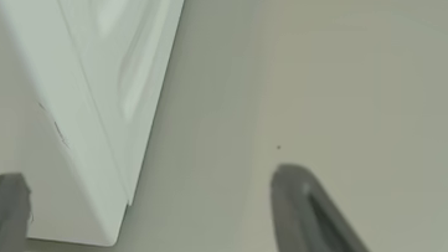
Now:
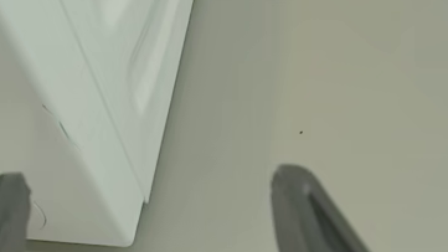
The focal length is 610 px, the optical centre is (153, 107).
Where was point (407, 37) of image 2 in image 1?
[382, 59]
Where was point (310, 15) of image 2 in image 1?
[292, 34]
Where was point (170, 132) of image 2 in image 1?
[154, 139]
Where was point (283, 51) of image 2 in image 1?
[265, 67]
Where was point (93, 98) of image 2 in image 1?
[86, 100]
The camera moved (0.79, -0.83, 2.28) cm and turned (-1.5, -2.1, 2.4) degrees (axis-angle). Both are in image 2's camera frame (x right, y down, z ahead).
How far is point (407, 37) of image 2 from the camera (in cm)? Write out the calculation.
Same point in image 1: (382, 59)
Lens distortion: small
Without the rotation = (382, 59) rotated by (1.5, 2.1, -2.4) degrees = (406, 32)
Shift in y = 32 - 37 = -5 px, too small to triangulate
Estimated depth ≈ 57.2 cm
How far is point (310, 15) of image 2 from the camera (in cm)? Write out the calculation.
Same point in image 1: (292, 34)
Lens distortion: small
Without the rotation = (292, 34) rotated by (1.5, 2.1, -2.4) degrees = (313, 11)
Shift in y = 11 - 15 = -4 px, too small to triangulate
Estimated depth ≈ 61.6 cm
